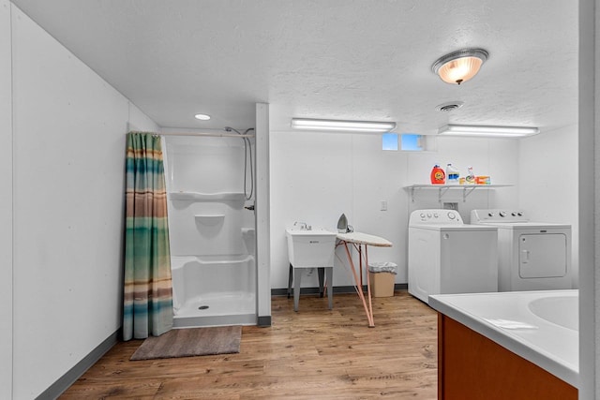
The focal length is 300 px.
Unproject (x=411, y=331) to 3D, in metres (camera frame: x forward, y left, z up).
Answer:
(2.66, -0.98, -1.16)

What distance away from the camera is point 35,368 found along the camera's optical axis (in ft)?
5.06

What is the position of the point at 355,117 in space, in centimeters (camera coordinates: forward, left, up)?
(321, -59, 88)

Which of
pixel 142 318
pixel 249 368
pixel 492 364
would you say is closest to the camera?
pixel 492 364

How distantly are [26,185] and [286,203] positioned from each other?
2.56m

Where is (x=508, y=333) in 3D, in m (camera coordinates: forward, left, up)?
(0.70, -0.49, -0.31)

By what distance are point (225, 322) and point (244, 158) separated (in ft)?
6.31

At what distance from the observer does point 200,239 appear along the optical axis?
11.8 ft

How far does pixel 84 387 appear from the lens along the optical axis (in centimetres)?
183

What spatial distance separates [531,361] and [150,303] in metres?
2.69

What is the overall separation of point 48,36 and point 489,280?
4.16m

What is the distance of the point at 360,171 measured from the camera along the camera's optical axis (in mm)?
3896

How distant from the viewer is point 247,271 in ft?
11.3

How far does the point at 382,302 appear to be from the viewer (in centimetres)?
347

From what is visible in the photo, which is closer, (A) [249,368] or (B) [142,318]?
(A) [249,368]

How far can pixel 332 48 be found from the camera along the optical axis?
1.79m

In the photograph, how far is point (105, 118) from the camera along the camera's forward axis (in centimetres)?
226

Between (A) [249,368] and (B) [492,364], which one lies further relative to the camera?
(A) [249,368]

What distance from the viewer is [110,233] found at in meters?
2.33

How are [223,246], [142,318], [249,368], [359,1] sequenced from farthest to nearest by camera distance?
[223,246] > [142,318] > [249,368] > [359,1]

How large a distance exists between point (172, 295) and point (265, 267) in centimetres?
94

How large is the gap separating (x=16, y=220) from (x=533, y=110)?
13.4ft

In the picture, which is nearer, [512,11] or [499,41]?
[512,11]
